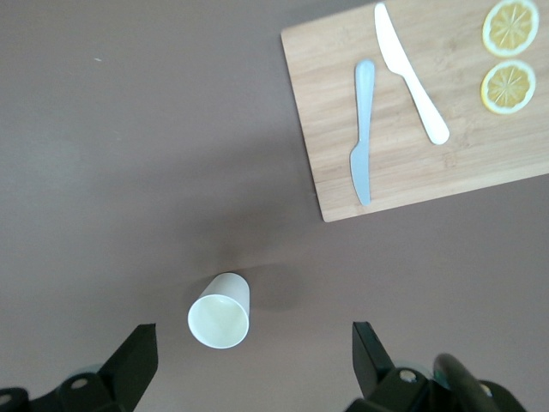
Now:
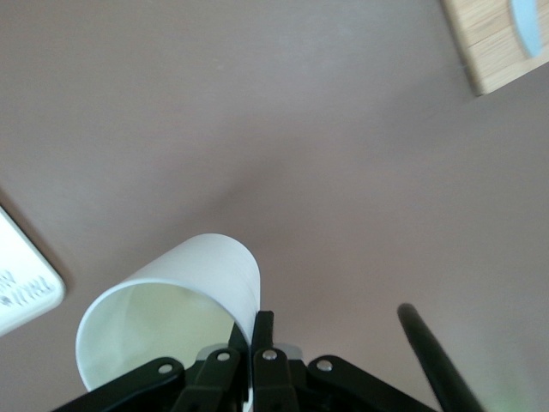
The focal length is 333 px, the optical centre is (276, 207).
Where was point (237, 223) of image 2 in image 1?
[108, 266]
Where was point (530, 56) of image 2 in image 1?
[361, 204]
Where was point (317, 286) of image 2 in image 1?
[167, 336]
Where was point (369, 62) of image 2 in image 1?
[238, 170]
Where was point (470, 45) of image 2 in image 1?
[316, 181]
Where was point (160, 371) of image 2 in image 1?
on the gripper
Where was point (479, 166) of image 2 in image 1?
[316, 275]
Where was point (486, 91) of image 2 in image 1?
[326, 220]
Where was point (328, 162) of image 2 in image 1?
[192, 238]
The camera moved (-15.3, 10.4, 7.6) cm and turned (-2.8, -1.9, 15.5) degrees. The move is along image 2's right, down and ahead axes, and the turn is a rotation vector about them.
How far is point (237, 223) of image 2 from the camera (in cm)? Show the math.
Match in image 1: (108, 266)
Lens distortion: small
Without the rotation = (108, 266) rotated by (2.8, 1.9, -15.5) degrees = (142, 289)
Disparity in x = 142 − 237 = -95 px
Pixels from centre = 142 − 276 = -134 px
Depth = (focal length × move right − pixels from centre × move ahead) / disparity = (333 × (-15.3) − (-134) × 7.6) / (-95) = (-5094.9 − (-1018.4)) / (-95) = -4076.5 / (-95) = 42.9 cm
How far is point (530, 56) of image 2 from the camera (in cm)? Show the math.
Match in image 1: (361, 204)
Lens distortion: small
Without the rotation = (361, 204) rotated by (2.8, 1.9, -15.5) degrees = (367, 163)
Disparity in x = 367 − 530 = -163 px
Pixels from centre = 367 − 276 = 91 px
Depth = (focal length × move right − pixels from centre × move ahead) / disparity = (333 × (-15.3) − 91 × 7.6) / (-163) = (-5094.9 − 691.6) / (-163) = -5786.5 / (-163) = 35.5 cm
